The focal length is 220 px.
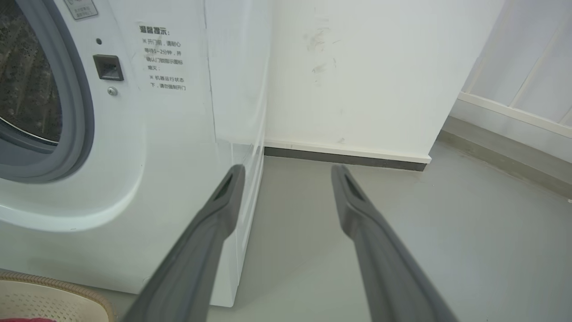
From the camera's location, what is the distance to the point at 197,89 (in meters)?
0.189

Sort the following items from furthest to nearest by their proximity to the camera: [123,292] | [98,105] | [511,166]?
1. [511,166]
2. [123,292]
3. [98,105]

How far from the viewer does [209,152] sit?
22.7 centimetres

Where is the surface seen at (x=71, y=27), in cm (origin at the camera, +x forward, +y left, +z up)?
(18.3, 18.8, 11.5)

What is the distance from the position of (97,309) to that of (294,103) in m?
0.755

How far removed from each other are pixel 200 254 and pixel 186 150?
17.9 centimetres

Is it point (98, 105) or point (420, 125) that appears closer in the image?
point (98, 105)

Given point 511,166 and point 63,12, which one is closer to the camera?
point 63,12

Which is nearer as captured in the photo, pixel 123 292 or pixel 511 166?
pixel 123 292

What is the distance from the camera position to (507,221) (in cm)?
75.8

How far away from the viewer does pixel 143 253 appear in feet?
1.139

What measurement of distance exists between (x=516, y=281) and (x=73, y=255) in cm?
105.3

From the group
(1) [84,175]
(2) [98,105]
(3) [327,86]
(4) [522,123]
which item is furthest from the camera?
(4) [522,123]

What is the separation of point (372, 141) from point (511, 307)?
2.052ft

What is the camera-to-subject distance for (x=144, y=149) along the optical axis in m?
0.230

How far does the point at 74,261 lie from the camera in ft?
1.256

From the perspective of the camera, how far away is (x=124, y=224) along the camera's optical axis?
0.304m

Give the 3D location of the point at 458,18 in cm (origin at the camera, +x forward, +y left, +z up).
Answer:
(65.5, -53.7, 43.2)

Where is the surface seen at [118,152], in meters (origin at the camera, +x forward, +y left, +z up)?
(0.258, 0.198, 0.007)

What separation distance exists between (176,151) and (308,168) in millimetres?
714

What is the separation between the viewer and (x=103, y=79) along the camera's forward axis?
20.8 cm

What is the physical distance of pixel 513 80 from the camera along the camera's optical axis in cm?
108.4

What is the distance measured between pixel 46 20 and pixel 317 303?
62.1 centimetres
